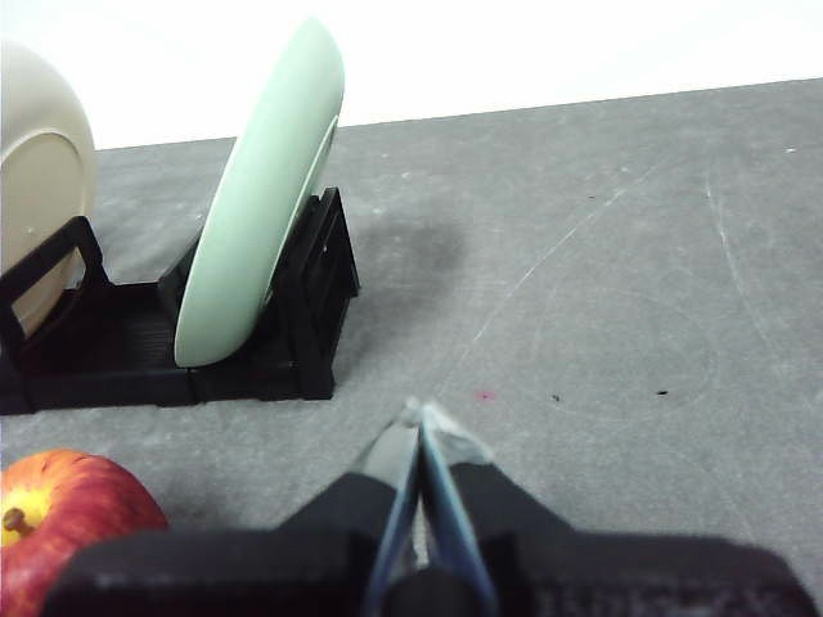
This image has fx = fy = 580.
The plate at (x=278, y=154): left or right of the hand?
Left
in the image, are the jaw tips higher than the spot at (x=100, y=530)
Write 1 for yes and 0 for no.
1
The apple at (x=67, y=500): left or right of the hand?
Left
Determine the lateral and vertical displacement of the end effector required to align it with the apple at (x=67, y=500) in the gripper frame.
Left: 118 mm, then down: 59 mm
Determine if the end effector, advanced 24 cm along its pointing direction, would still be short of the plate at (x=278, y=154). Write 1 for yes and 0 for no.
0
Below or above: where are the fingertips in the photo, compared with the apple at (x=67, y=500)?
Above
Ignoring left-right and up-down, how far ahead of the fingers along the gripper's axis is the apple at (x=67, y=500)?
43 mm
